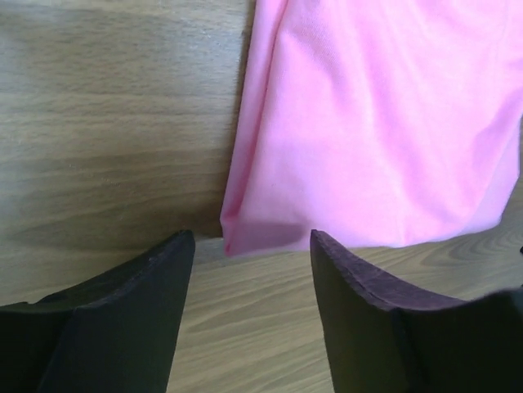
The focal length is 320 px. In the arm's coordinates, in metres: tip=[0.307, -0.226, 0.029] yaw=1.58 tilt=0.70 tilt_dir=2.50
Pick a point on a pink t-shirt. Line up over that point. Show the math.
Pink t-shirt: at (382, 110)
Where the gripper would land: (251, 235)
Gap right in the picture ≈ 0.073 m
Gap up in the picture ≈ 0.054 m
Picture right, in the arm's axes = (cos(yaw), sin(yaw)) = (cos(1.58), sin(1.58)) = (-0.009, 1.000)
Picture up, in the arm's axes = (-sin(yaw), cos(yaw)) = (-1.000, -0.009)
Move = gap right × picture right + gap up × picture up = 0.073 × (-0.009, 1.000) + 0.054 × (-1.000, -0.009) = (-0.055, 0.073) m
Target = tip + move = (0.307, -0.226) + (-0.055, 0.073) = (0.252, -0.153) m
Distance to move = √((-0.055)² + 0.073²) = 0.091 m
Lined up to begin with (within 0.02 m)? 0.091 ≥ 0.02, so no
